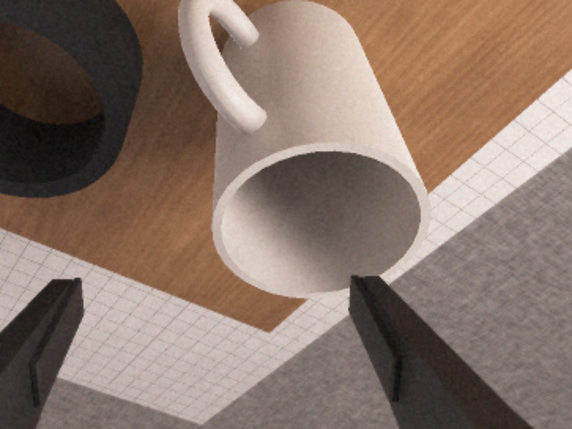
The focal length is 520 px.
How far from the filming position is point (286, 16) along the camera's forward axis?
20.8cm

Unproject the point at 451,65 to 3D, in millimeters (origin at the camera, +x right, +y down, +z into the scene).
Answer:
(78, -72, 250)

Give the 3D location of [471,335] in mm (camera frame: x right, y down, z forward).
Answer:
(561, 360, 1719)

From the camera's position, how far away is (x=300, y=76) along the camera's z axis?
0.558 feet

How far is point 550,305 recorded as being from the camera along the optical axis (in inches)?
64.39

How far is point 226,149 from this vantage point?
0.17 metres

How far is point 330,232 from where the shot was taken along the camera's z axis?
207 mm

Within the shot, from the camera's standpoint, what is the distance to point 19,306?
35.4cm

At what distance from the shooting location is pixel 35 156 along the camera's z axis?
9.14 inches

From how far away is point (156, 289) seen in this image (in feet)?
1.15

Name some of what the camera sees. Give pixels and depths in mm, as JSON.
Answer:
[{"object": "mug", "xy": [304, 109], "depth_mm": 155}]
